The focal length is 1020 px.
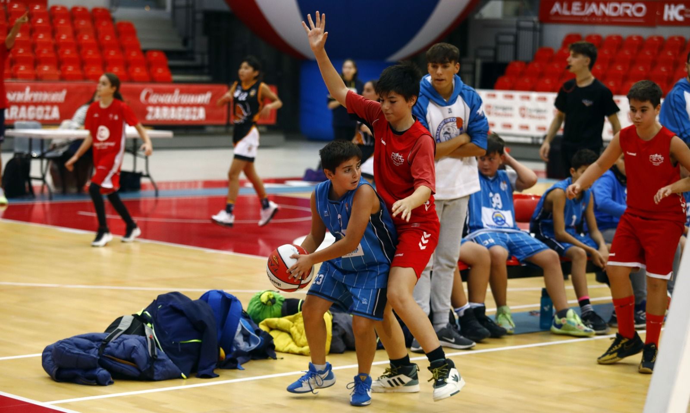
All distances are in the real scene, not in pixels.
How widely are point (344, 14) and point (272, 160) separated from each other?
4490 mm

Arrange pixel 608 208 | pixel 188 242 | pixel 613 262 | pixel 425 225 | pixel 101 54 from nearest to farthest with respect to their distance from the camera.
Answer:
pixel 425 225
pixel 613 262
pixel 608 208
pixel 188 242
pixel 101 54

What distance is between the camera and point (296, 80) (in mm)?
27109

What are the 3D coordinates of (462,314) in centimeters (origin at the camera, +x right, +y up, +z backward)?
(80, -74, -696)

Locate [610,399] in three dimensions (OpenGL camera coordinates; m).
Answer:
(1.44, -1.05, -5.50)

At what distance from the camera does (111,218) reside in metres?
12.2

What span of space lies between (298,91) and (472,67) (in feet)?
15.3

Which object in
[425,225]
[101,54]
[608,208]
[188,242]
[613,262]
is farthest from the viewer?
[101,54]

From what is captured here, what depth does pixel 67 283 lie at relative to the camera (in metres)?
8.39

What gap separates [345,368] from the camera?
240 inches

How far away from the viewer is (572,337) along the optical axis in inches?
284

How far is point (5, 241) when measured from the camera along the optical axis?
10.4 metres

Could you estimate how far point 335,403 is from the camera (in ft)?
17.4

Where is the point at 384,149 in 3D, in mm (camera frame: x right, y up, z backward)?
(206, 300, -5367)

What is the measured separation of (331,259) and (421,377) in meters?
1.14

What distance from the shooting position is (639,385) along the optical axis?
5.90 m

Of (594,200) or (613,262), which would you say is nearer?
(613,262)

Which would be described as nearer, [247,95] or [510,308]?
[510,308]

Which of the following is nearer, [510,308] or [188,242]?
[510,308]

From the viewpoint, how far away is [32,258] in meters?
9.57

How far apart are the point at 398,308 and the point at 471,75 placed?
2167cm

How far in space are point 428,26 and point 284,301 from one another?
1821 centimetres

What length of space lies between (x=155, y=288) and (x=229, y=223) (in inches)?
127
